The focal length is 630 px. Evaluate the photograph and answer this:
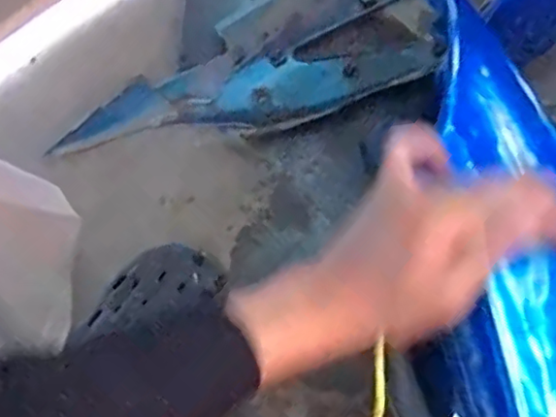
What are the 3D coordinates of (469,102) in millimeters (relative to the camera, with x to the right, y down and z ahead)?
(132, -73, 430)

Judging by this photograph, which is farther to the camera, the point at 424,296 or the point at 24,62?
the point at 24,62

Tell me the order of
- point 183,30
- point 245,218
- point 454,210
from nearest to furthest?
1. point 454,210
2. point 245,218
3. point 183,30

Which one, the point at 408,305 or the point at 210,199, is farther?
the point at 210,199

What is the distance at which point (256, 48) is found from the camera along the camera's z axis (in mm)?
767

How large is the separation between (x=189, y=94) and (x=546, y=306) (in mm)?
520

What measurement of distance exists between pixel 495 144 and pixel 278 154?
369 millimetres

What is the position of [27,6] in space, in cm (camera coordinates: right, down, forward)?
(-28.3, -22.9, 71.9)

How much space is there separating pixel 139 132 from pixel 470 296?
1.652 feet

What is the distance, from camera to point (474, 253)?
346mm

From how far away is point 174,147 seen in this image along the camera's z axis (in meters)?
0.75

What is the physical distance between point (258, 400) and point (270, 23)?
43.4 centimetres

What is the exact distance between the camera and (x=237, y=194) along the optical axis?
2.416ft

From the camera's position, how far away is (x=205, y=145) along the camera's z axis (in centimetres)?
75.6

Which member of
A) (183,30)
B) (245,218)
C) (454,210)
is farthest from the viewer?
(183,30)

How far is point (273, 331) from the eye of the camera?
35.9 centimetres

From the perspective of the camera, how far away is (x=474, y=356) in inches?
14.72

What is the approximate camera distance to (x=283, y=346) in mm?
359

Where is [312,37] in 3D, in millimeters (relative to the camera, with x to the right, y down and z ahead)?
(43, -210, 770)

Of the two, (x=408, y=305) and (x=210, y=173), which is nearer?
(x=408, y=305)

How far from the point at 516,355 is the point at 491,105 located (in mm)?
171

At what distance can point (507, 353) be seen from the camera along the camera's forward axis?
1.182ft

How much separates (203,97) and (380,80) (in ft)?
0.71
